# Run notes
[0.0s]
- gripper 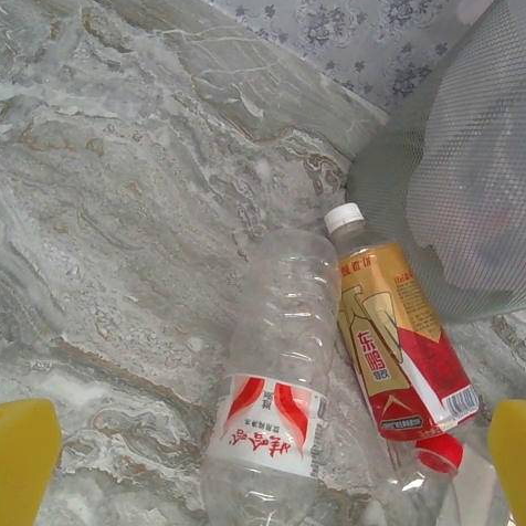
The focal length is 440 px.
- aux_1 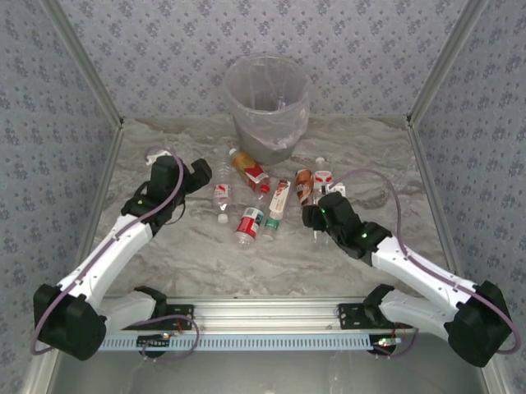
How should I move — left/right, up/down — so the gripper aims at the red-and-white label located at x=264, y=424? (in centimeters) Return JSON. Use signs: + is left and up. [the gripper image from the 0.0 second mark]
{"left_cm": 0.4, "up_cm": -11.1}
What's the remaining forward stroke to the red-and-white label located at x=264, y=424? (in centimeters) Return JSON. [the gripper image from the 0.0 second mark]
{"value_cm": 10.7}
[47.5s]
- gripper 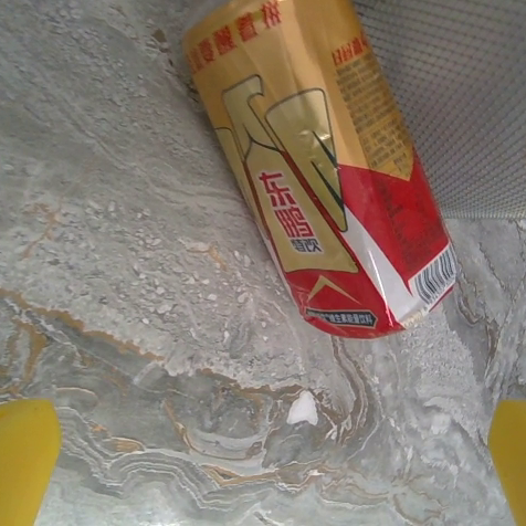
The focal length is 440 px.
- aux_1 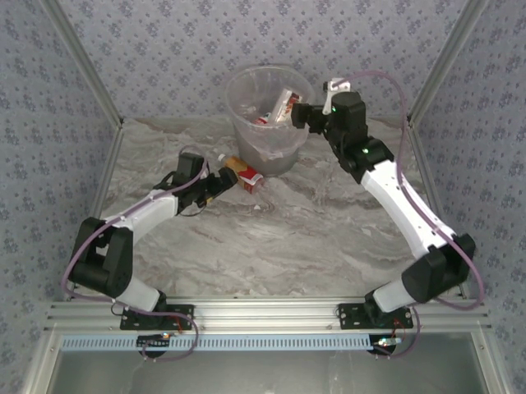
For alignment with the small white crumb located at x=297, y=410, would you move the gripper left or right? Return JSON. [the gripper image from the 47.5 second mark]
{"value": "right"}
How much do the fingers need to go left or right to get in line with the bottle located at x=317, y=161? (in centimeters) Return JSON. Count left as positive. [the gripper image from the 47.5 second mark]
{"left_cm": -1.6}
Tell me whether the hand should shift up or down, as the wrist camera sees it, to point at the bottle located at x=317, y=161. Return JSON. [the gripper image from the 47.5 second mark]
{"value": "up"}
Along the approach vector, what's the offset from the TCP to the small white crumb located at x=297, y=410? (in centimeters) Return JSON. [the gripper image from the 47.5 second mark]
{"value_cm": 9.9}
